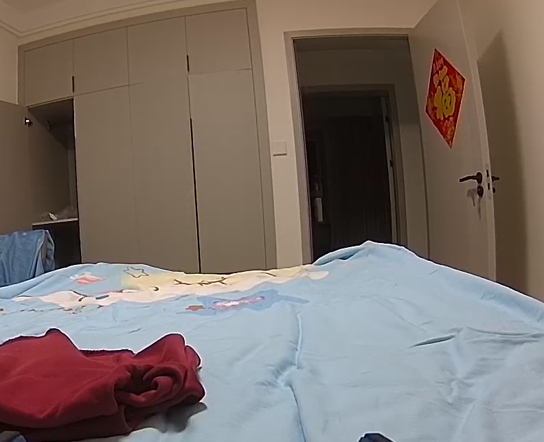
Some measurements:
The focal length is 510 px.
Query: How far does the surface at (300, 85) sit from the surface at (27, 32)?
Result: around 2.14 m
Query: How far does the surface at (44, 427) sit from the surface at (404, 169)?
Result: around 4.11 m
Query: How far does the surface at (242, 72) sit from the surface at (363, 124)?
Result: around 1.67 m
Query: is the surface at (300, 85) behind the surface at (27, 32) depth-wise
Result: yes
